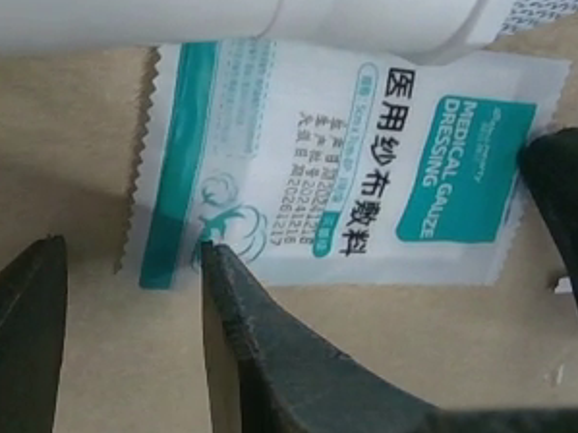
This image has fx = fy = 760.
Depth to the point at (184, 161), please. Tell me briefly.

Depth: 148 mm.

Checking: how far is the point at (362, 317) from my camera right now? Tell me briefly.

About 190 mm from the camera.

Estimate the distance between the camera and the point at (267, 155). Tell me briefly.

About 155 mm from the camera.

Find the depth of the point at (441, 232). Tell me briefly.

Around 187 mm.

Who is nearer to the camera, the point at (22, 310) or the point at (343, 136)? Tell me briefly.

Looks like the point at (22, 310).

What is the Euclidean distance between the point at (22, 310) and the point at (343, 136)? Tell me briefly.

Estimated: 81 mm.

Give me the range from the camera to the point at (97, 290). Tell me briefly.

Its depth is about 154 mm.

